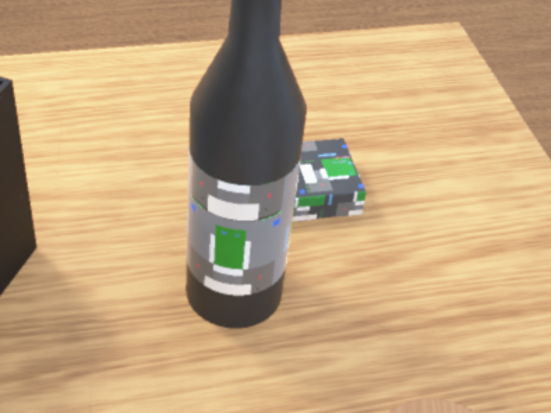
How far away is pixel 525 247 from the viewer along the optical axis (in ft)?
2.55

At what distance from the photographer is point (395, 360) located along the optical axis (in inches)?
26.92

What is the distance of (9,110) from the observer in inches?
24.44

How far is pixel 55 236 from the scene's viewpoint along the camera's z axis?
742 mm

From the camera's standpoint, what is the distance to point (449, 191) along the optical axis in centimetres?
82.0

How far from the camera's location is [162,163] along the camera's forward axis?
815mm
